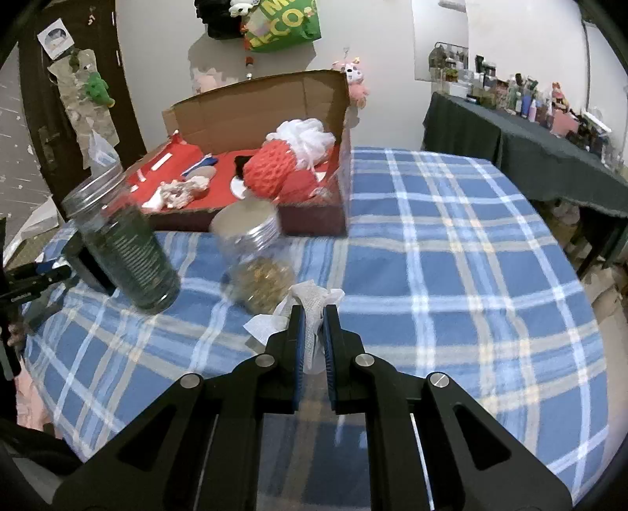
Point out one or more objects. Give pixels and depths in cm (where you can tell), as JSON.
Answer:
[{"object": "tall dark jar", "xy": [125, 244], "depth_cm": 14.1}, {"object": "dark-draped side table", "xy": [529, 157]}, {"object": "small jar", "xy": [255, 259], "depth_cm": 13.6}, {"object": "white mesh cloth", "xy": [311, 310]}, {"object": "white pouf", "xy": [306, 137], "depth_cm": 31.5}]

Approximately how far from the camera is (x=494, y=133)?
1.532ft

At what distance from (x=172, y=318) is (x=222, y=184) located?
22.6 cm

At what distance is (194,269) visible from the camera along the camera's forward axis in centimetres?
21.8

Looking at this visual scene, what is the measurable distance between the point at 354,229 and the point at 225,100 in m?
0.363

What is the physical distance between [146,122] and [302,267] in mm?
1784

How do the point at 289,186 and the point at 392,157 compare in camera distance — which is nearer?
the point at 289,186

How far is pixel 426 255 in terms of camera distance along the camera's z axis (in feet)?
0.661

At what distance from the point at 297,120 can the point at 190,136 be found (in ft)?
0.874

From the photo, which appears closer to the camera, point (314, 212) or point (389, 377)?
point (389, 377)

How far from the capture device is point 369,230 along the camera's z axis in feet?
0.760

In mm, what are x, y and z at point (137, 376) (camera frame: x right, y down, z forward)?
(-140, 100, 137)

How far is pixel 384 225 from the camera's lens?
0.236 metres

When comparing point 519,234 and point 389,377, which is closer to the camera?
point 389,377

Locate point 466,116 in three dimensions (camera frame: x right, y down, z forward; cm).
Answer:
(54.0, -46.7, 62.3)

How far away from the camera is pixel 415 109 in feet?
3.299

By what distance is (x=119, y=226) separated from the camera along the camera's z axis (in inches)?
5.26

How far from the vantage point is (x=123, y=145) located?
3.750 feet
